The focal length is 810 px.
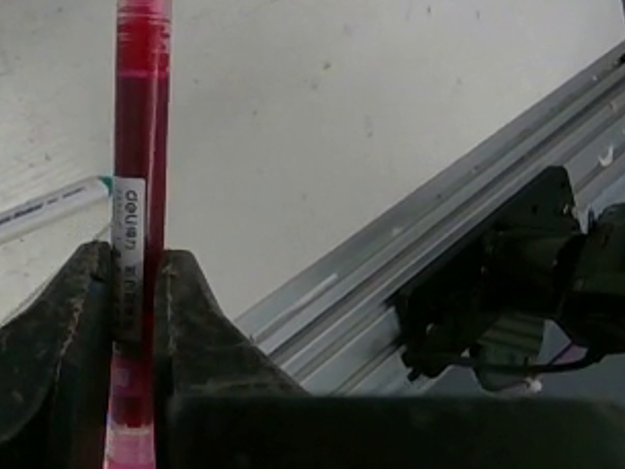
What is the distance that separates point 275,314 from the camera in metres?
0.487

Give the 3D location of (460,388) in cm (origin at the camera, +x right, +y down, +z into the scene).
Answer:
(10.4, 11.0, 61.8)

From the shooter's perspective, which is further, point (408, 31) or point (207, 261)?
point (408, 31)

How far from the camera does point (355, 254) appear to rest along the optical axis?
527mm

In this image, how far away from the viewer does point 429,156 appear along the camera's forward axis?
1.848 feet

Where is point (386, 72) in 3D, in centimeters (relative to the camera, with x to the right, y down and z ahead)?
(4.6, -10.4, 52.6)

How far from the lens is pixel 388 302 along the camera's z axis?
0.556m

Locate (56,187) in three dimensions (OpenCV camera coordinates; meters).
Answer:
(-0.124, -0.023, 0.378)

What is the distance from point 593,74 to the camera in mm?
702

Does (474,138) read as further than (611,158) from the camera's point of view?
No

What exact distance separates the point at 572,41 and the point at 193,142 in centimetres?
36.7

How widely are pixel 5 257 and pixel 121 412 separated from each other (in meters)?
0.254

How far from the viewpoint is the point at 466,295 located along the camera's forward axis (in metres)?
0.594

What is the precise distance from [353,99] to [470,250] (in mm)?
153

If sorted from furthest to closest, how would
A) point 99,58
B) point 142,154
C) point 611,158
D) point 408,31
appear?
point 611,158, point 408,31, point 99,58, point 142,154

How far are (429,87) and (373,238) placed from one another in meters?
0.110

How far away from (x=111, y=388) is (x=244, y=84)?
33.2 centimetres

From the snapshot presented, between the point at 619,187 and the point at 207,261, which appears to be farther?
the point at 619,187

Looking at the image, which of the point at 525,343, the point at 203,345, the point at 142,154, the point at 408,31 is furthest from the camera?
the point at 525,343

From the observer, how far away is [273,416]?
0.035 m

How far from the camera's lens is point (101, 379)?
116mm

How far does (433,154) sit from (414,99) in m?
0.042

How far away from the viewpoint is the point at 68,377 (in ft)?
0.282
